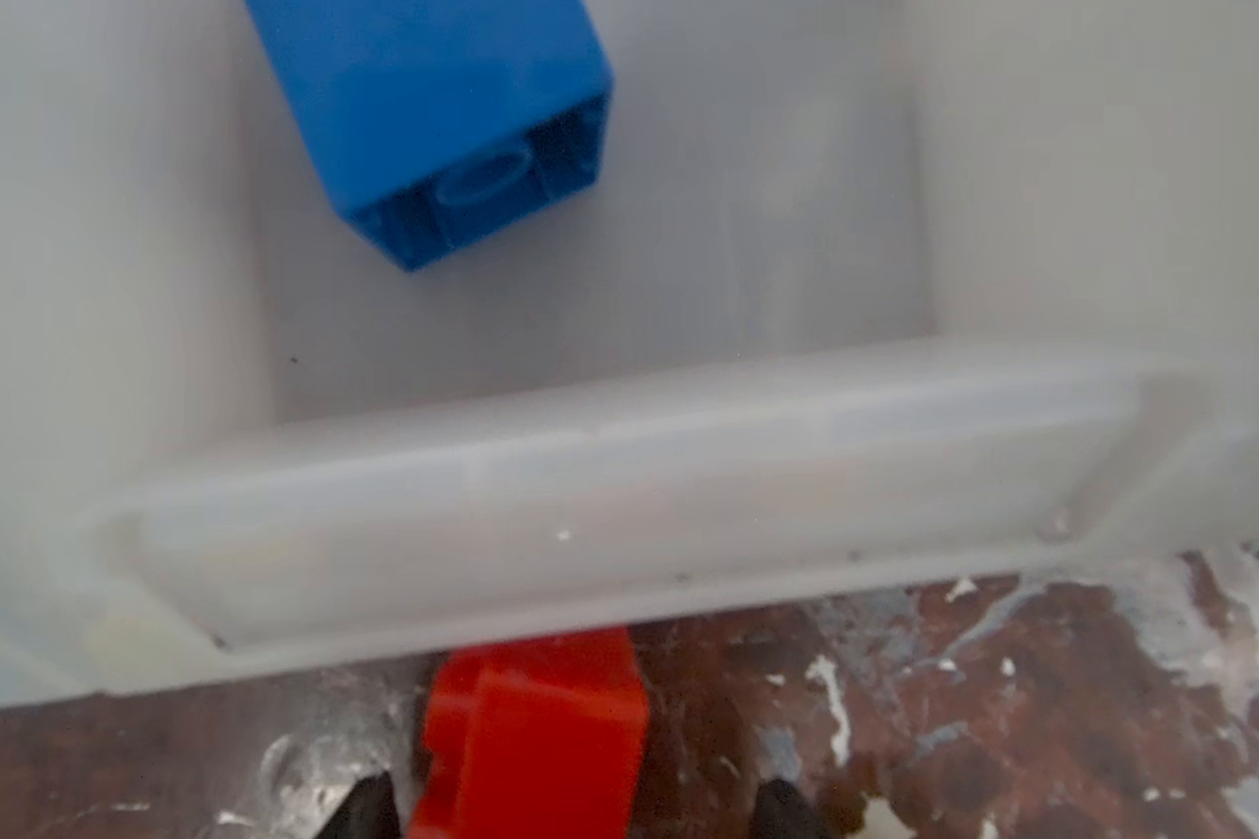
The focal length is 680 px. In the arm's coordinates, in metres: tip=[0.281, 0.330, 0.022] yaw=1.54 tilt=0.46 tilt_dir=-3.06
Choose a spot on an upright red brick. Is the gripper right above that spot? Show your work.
Upright red brick: pixel (532, 733)
Going straight down, the gripper lands at: (557, 810)
Offset right in the picture: about -0.002 m
Offset up in the picture: about 0.018 m
Picture right, in the arm's axes = (cos(yaw), sin(yaw)) = (cos(1.54), sin(1.54)) = (0.031, 1.000)
Picture up, in the arm's axes = (-sin(yaw), cos(yaw)) = (-1.000, 0.031)
Move = offset right * picture right + offset up * picture up = -0.002 * (0.031, 1.000) + 0.018 * (-1.000, 0.031) = (-0.018, -0.001) m
Goal = tip + move = (0.281, 0.330) + (-0.018, -0.001) = (0.263, 0.329) m
Distance to move = sqrt((-0.018)^2 + (-0.001)^2) = 0.018 m
Lined up (within 0.02 m)? 0.018 < 0.02, so yes
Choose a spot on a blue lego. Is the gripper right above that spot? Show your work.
Blue lego: pixel (420, 26)
Going straight down, the gripper lands at: (557, 810)
Offset right in the picture: about -0.013 m
Offset up in the picture: about 0.089 m
Picture right, in the arm's axes = (cos(yaw), sin(yaw)) = (cos(1.54), sin(1.54)) = (0.031, 1.000)
Picture up, in the arm's axes = (-sin(yaw), cos(yaw)) = (-1.000, 0.031)
Move = offset right * picture right + offset up * picture up = -0.013 * (0.031, 1.000) + 0.089 * (-1.000, 0.031) = (-0.089, -0.010) m
Goal = tip + move = (0.281, 0.330) + (-0.089, -0.010) = (0.192, 0.320) m
Distance to move = sqrt((-0.089)^2 + (-0.010)^2) = 0.090 m
Lined up (within 0.02 m)? 0.090 >= 0.02, so no
